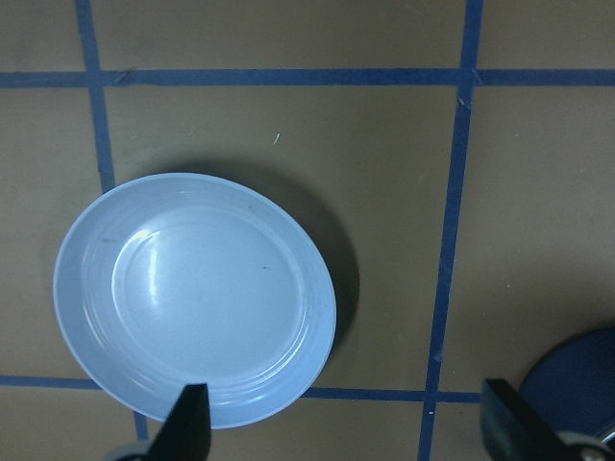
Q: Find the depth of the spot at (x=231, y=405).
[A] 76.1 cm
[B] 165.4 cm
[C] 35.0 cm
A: C
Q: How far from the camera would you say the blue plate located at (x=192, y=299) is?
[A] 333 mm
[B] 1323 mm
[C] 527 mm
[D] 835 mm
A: A
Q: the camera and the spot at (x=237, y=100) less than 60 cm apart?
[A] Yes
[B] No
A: A
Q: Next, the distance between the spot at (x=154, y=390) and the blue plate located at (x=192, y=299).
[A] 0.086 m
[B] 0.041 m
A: A
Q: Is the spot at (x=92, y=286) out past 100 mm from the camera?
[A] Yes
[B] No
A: A
